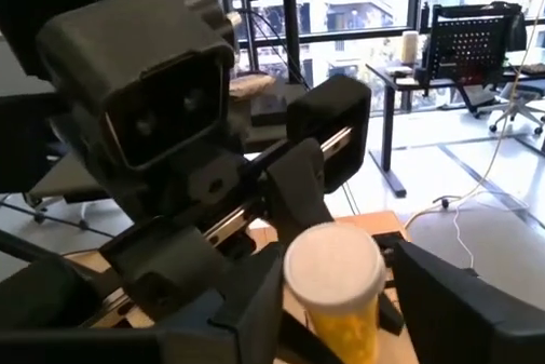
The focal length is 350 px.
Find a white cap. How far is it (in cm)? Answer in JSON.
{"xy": [334, 268], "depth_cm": 9.6}
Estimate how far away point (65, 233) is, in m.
2.213
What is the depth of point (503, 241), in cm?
202.1
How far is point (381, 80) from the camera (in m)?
2.428
